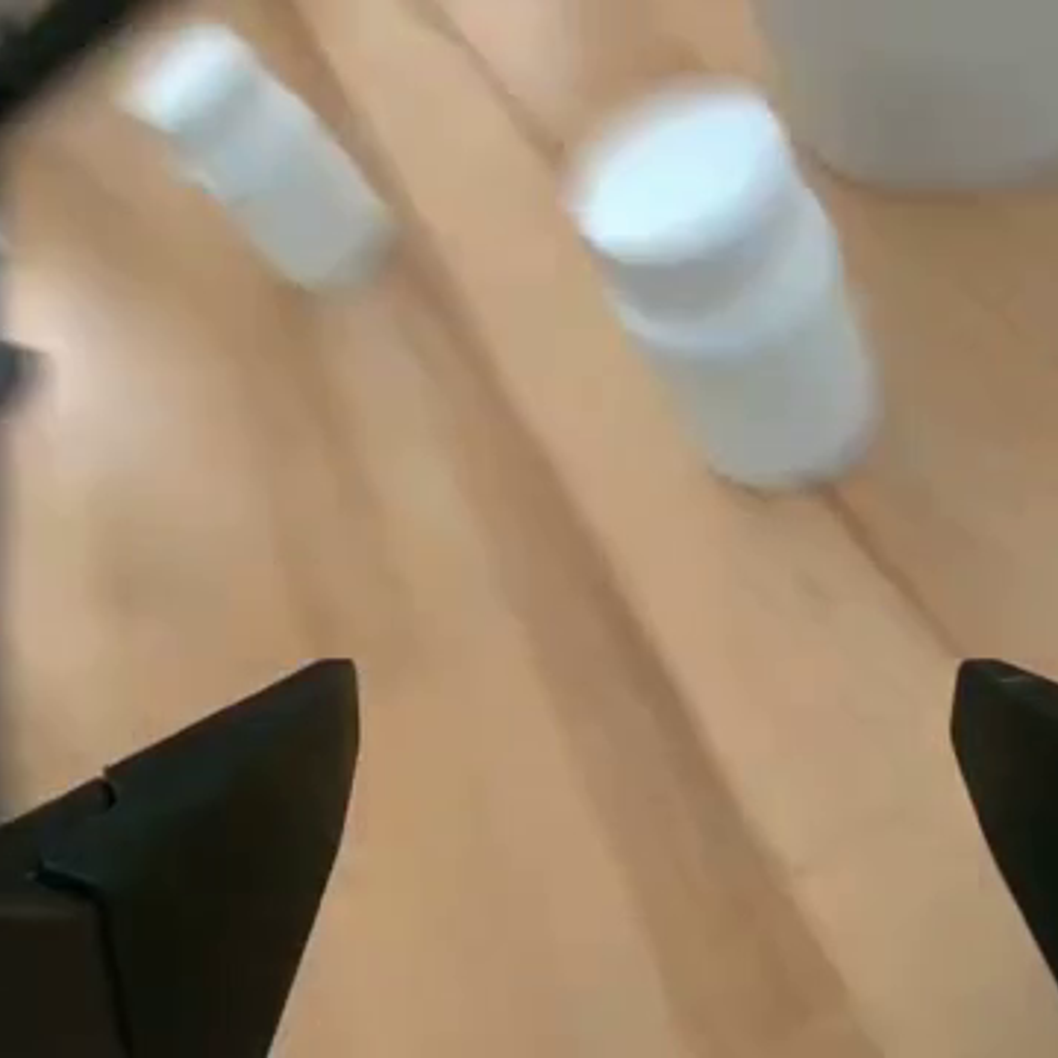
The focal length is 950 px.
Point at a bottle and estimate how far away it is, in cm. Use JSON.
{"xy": [695, 207], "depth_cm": 14.2}
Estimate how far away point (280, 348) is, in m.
0.30
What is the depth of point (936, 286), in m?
0.20
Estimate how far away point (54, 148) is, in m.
0.47
